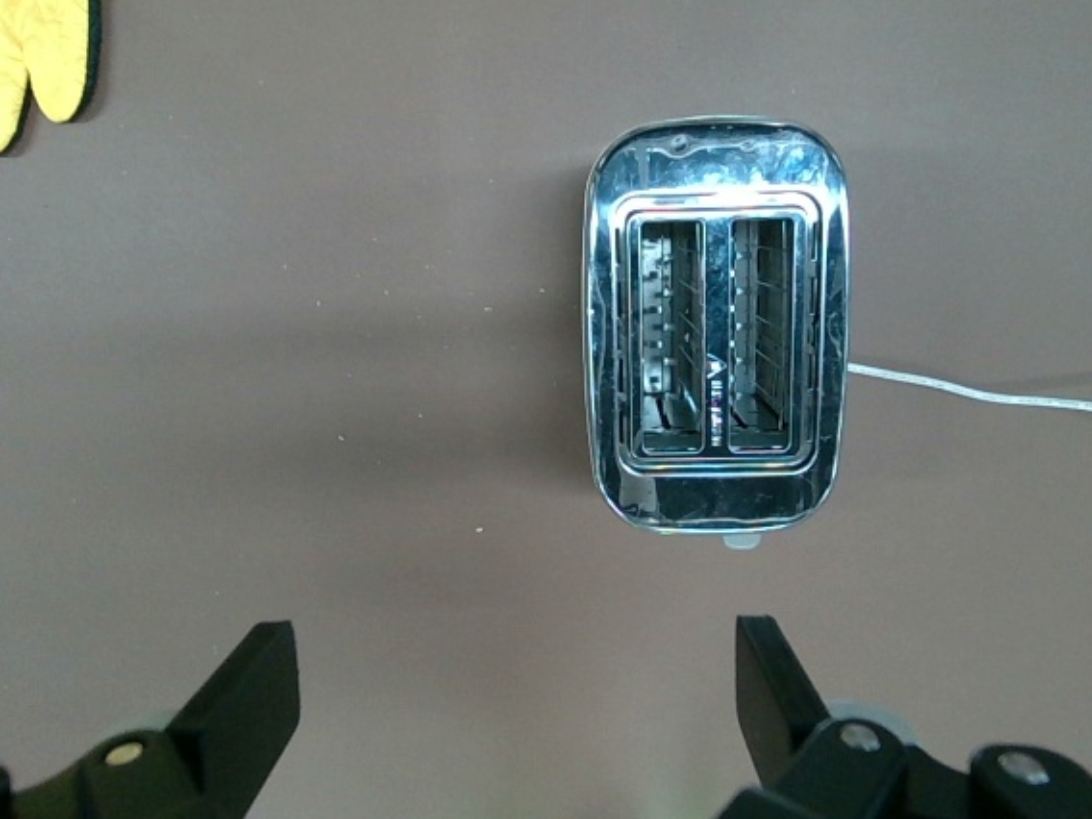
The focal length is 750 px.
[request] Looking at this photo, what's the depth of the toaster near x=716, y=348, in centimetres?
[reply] 44.5cm
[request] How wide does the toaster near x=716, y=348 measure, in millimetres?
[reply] 154mm
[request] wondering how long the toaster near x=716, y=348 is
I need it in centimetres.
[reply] 24.6cm
